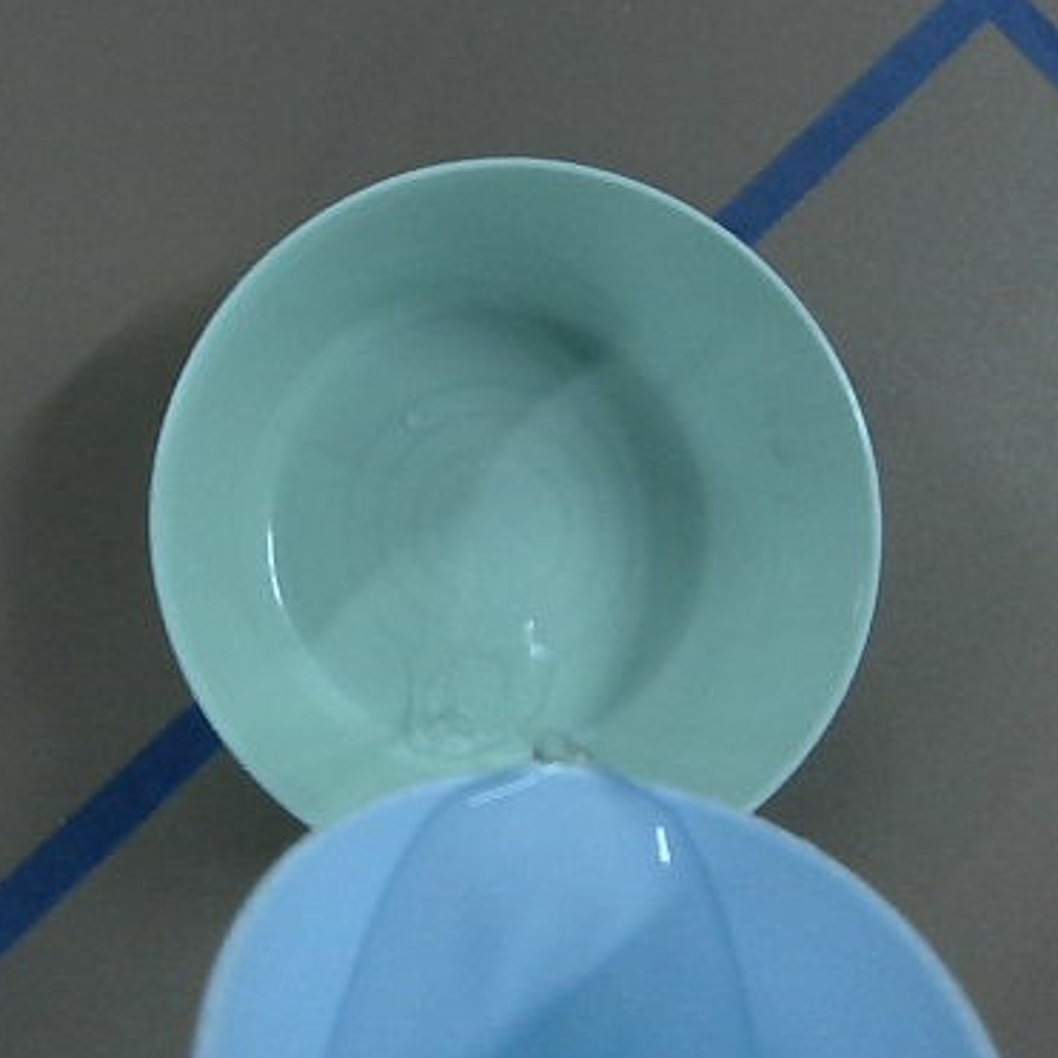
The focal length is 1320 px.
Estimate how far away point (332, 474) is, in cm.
24.8
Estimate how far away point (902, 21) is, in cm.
28.0
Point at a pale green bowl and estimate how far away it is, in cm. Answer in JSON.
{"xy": [517, 471], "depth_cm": 25.2}
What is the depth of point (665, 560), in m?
0.25
